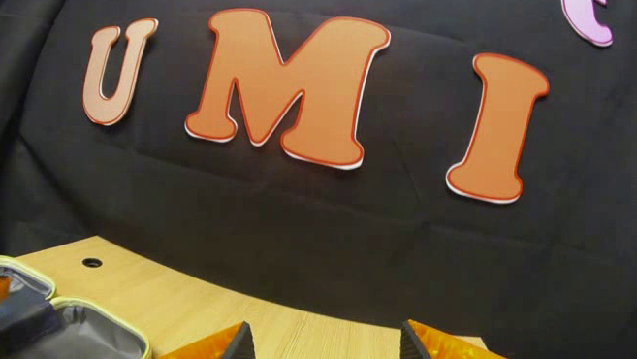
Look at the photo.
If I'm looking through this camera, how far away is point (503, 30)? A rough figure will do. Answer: Point (503, 30) sits about 45 centimetres away.
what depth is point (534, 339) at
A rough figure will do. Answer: Close to 51 centimetres.
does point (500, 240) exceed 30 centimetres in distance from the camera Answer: yes
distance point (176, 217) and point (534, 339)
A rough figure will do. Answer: Roughly 90 centimetres.
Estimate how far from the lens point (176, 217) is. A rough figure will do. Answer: Maybe 63 centimetres.
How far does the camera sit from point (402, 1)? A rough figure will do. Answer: The depth is 48 centimetres.
